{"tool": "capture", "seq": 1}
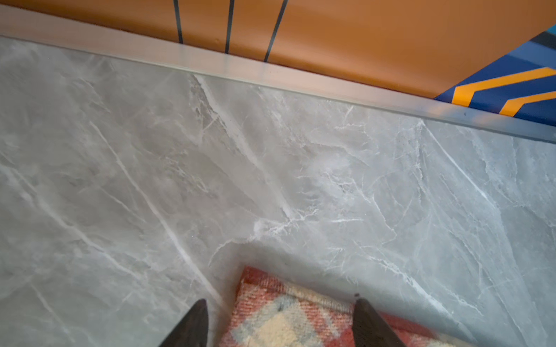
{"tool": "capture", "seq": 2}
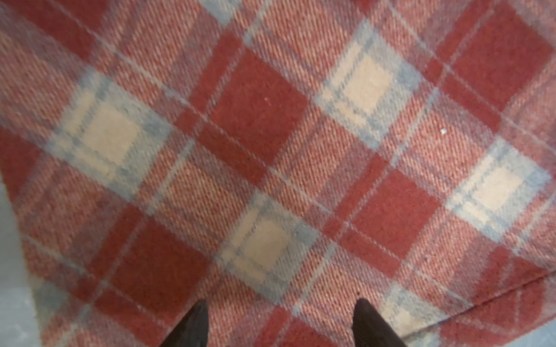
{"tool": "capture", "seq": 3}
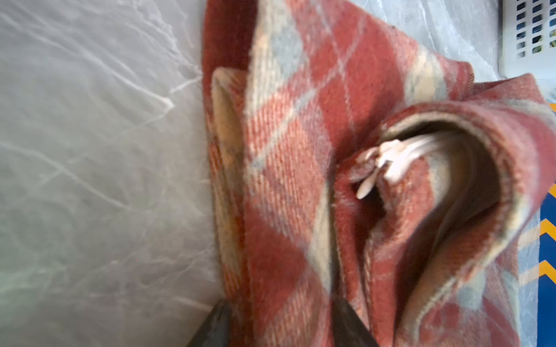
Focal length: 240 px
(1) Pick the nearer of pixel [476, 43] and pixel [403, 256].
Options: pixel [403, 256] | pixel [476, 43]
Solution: pixel [403, 256]
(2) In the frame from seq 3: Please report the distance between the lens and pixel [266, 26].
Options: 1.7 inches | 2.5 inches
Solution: 2.5 inches
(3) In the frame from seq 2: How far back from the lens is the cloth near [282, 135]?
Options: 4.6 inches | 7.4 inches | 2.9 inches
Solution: 4.6 inches
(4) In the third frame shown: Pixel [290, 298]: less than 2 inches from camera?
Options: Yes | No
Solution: No
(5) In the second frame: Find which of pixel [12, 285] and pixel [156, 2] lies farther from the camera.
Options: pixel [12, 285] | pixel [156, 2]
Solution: pixel [12, 285]
